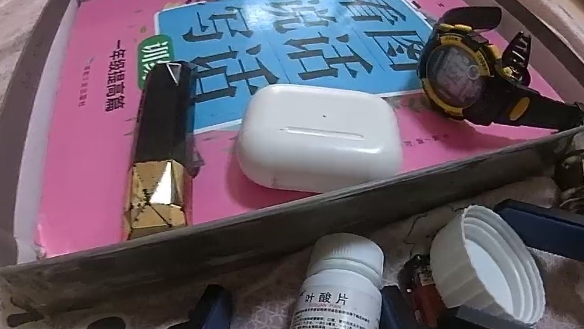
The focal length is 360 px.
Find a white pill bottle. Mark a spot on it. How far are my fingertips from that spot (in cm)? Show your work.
Where the fingertips would meet: pixel (307, 294), depth ≈ 13.1 cm
White pill bottle: pixel (333, 314), depth ≈ 9.8 cm
Forward = object depth - fingertip depth = 9.8 - 13.1 = -3.3 cm
Right of the fingertips ≈ 0.7 cm
Down from the fingertips ≈ -0.3 cm
Distance = sqrt(forward^2 + right^2 + down^2) = sqrt((-3.3)^2 + 0.7^2 + (-0.3)^2) = 3.4 cm
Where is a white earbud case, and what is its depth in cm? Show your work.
Location: (319, 136)
Edges: (238, 133), (402, 148)
Span in pixels = sqrt((402 - 238)^2 + (148 - 133)^2) = 165 px
Actual span ≈ 5.7 cm
Distance = focal length * actual span / span in pixels = 360 * 5.7 / 165 = 12.4 cm
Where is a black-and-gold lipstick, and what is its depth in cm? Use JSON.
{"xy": [157, 151], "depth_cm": 10.9}
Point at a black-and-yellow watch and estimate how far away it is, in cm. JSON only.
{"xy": [465, 71], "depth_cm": 13.7}
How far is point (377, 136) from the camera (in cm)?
12.2
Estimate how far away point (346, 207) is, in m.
0.104
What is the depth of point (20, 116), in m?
0.116
